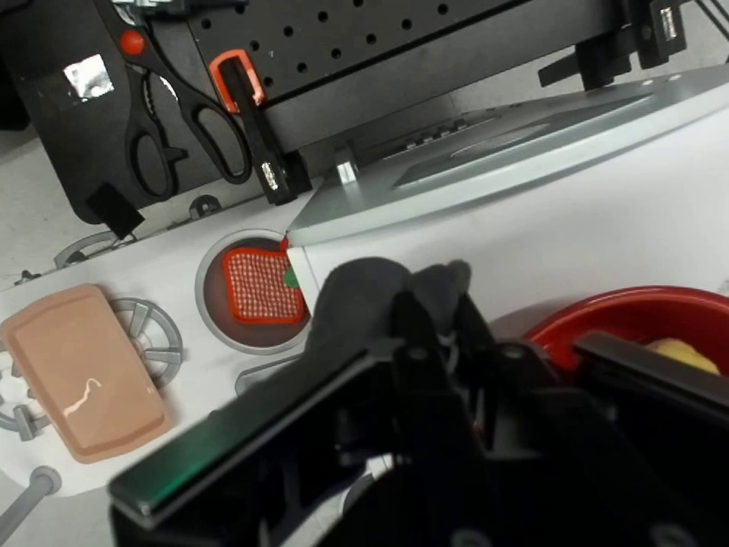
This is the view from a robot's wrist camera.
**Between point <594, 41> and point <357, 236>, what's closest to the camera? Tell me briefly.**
That would be point <357, 236>.

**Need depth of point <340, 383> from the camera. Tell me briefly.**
Roughly 11.5 centimetres from the viewpoint.

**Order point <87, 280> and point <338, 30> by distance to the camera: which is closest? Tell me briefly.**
Point <338, 30> is nearer the lens.

